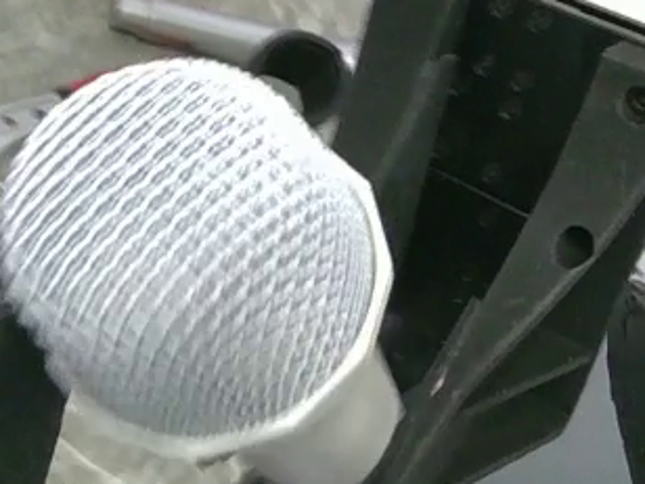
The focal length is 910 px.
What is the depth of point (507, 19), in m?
0.21
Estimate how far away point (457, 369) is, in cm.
18.8
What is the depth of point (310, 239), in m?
0.12
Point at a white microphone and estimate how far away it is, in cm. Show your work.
Position in the image: (193, 242)
Edge pixels: (5, 182), (375, 335)
Span in pixels = sqrt((375 - 5)**2 + (335 - 182)**2) = 400 px
Physical span ~ 5.1 cm
Depth = focal length * physical span / span in pixels = 910 * 5.1 / 400 = 11.6 cm
